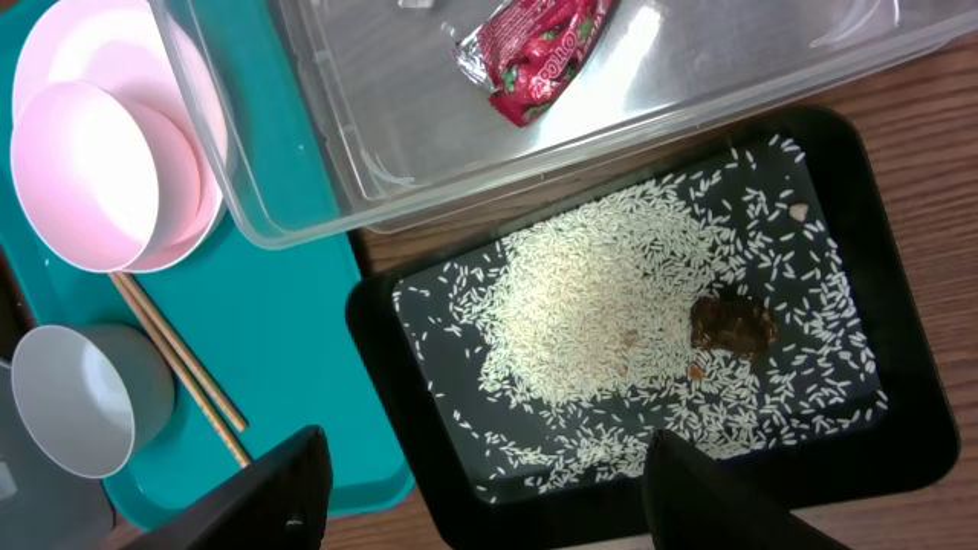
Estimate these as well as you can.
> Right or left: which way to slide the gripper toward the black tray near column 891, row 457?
For the black tray near column 891, row 457, it's right.
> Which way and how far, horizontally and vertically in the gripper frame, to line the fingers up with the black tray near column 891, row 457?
It's 20.5 cm to the right and 11.7 cm down in the gripper's frame.
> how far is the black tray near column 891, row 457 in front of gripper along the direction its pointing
11.7 cm in the pointing direction.
